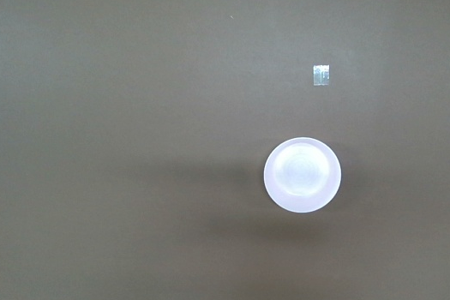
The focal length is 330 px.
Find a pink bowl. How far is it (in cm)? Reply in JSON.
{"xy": [303, 174], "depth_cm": 55.5}
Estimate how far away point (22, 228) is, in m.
0.597
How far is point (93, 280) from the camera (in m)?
0.619
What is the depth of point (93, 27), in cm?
51.0
